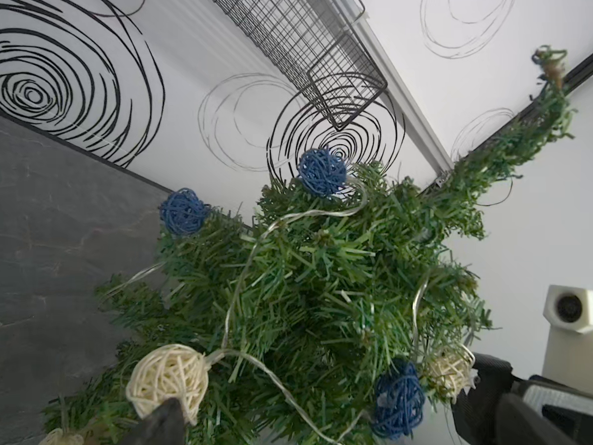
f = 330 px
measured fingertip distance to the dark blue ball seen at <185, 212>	17.0 cm
